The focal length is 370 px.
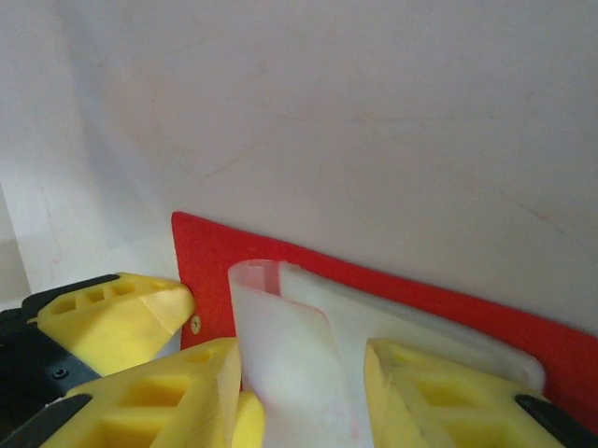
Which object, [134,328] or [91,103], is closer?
[134,328]

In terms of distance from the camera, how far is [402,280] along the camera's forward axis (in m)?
0.093

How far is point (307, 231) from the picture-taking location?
4.47 inches

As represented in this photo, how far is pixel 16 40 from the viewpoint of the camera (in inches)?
10.69

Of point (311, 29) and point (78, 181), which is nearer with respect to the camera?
point (311, 29)

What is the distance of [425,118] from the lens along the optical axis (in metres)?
0.081

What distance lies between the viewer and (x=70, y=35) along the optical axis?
0.202 metres

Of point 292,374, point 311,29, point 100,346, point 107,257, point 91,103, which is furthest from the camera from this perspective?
point 107,257

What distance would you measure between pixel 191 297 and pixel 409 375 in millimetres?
122

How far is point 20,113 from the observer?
316 millimetres

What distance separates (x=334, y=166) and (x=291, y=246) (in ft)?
0.102

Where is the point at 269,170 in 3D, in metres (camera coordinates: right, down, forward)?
(-0.009, -0.017, 0.119)

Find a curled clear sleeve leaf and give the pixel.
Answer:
[290, 364]

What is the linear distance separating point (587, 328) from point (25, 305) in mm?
193

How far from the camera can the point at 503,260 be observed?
77 millimetres

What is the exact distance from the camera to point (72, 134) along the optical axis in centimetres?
23.8

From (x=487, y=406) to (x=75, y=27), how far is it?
0.243 metres

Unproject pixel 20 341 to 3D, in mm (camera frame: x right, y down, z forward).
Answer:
(-108, 46, 141)
